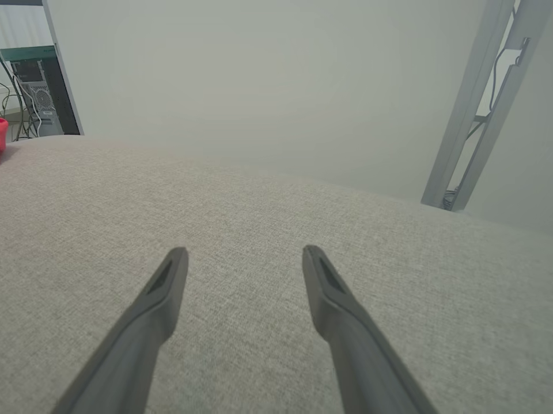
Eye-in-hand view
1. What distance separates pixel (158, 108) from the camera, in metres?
0.703 metres
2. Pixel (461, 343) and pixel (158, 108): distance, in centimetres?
75.8 centimetres
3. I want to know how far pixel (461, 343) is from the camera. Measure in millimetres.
129 millimetres
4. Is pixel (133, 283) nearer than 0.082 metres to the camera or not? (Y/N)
N
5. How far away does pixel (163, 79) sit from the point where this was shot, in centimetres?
65.7 centimetres
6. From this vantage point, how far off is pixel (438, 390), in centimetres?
10.9 centimetres
